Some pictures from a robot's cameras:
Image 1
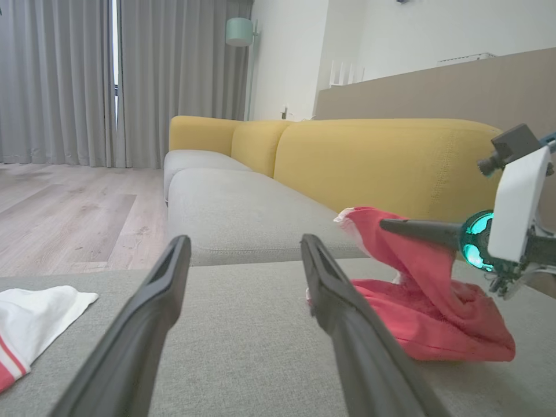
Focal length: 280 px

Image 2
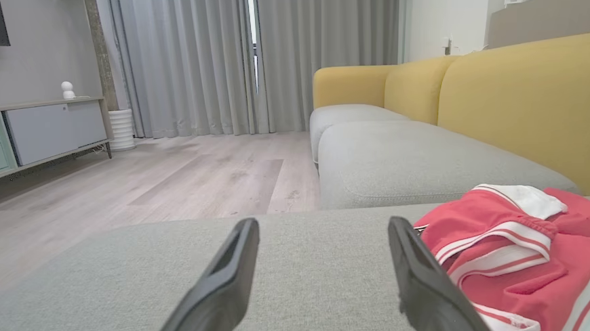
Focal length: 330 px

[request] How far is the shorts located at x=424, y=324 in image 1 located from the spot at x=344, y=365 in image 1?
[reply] roughly 247 mm
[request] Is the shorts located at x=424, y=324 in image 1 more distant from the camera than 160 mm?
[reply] yes
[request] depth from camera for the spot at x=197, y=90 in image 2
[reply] It's roughly 3834 mm from the lens.
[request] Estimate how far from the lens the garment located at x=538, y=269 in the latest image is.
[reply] That's 243 mm.
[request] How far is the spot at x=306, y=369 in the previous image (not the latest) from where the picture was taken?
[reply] About 262 mm from the camera.
